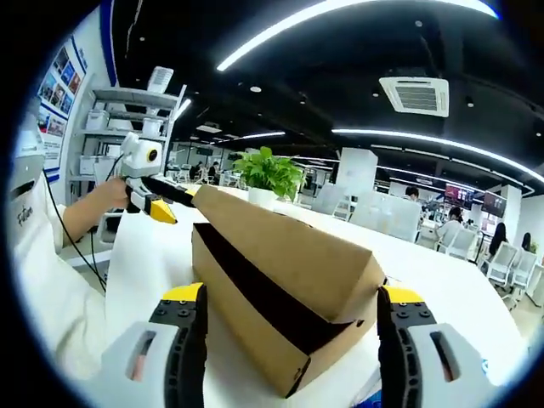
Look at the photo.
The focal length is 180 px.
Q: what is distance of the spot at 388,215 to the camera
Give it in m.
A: I'd say 1.03 metres.
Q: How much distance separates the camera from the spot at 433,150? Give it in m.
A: Looks like 3.31 metres.
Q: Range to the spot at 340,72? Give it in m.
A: The camera is 1.97 metres from the spot at 340,72.
